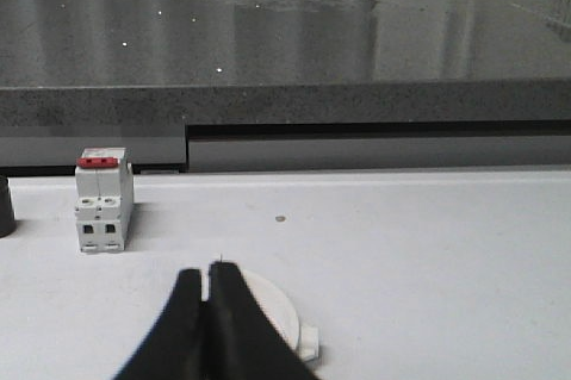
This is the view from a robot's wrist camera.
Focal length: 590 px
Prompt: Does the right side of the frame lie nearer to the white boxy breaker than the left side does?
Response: no

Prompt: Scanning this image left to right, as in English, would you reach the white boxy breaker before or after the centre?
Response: before

